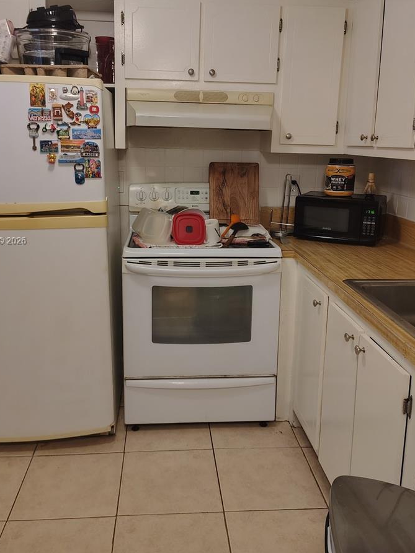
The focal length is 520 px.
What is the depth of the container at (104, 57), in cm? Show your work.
Edge pixels: (104, 36), (106, 84)
Physical size ≈ 25.0 cm
Apparent size = sqrt((106 - 104)^2 + (84 - 36)^2) = 48 px
Depth = focal length * physical size / apparent size = 520 * 25.0 / 48 = 270.8 cm
